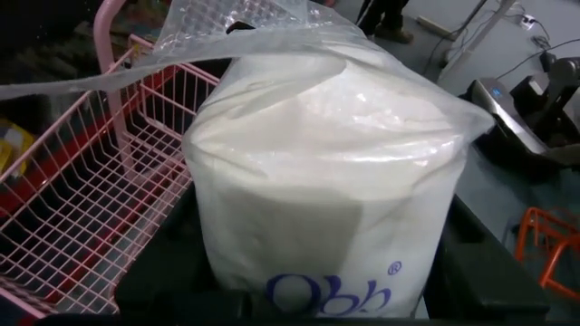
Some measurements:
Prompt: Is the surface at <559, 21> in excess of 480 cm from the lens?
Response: No.

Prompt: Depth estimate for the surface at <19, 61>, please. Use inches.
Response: About 29.5 in from the camera.

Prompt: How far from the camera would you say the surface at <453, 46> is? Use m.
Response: Approximately 1.995 m.

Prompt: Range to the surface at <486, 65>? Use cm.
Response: It's 192.7 cm away.

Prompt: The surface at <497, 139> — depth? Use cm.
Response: Depth: 145.2 cm.

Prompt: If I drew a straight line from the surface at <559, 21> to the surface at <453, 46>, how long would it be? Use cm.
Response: ~100.9 cm

